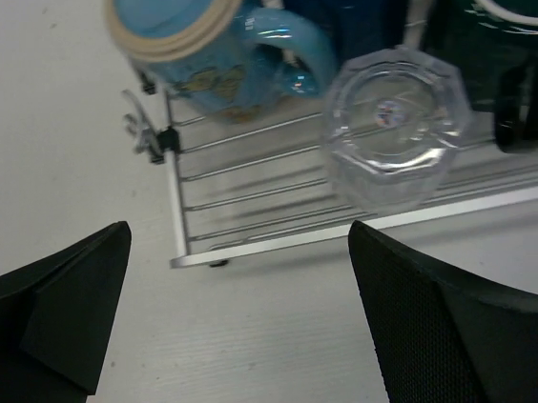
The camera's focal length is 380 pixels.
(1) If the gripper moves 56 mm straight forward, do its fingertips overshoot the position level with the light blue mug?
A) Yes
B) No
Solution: B) No
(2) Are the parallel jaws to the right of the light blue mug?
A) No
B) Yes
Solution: B) Yes
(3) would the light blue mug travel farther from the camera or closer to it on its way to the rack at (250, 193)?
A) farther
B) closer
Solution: A) farther
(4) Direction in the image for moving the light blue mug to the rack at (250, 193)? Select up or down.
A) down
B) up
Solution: A) down
